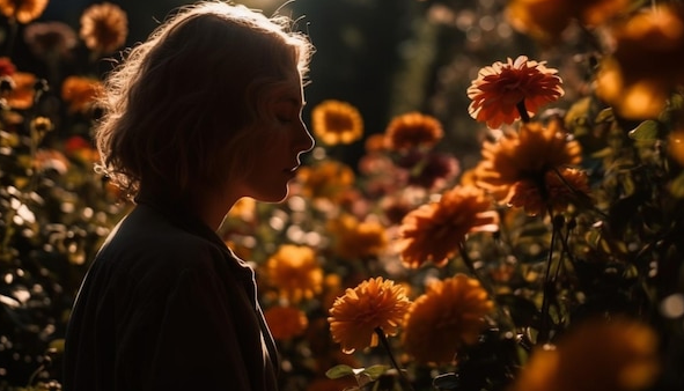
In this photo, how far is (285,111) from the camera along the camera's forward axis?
5.03ft

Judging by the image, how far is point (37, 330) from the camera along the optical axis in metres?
2.08

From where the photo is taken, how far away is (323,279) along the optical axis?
305cm

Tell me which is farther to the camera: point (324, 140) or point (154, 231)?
point (324, 140)

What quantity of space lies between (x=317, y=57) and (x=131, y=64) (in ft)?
40.0

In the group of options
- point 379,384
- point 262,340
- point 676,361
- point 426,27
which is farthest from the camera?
point 426,27

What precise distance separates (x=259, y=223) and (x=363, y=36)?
469 inches

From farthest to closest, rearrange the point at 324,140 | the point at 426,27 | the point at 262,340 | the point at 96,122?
the point at 426,27, the point at 324,140, the point at 96,122, the point at 262,340

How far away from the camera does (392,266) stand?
11.0 ft

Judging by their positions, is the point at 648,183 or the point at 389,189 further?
the point at 389,189

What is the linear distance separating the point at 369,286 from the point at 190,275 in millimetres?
273

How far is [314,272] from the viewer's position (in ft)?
8.73

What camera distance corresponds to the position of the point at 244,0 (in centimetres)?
1165

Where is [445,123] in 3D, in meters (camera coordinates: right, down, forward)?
(1.03, -0.72, 9.05)

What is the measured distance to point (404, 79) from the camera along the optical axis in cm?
1513

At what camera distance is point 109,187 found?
122 inches

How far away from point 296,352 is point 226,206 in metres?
1.18

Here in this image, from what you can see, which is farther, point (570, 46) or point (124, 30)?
point (570, 46)

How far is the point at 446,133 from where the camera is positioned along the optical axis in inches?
329

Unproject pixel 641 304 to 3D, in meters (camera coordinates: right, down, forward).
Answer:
(0.41, 0.15, 1.25)

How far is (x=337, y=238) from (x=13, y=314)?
4.94ft

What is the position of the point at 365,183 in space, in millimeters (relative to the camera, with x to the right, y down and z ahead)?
(134, -70, 5238)

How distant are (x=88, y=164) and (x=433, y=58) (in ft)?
39.6
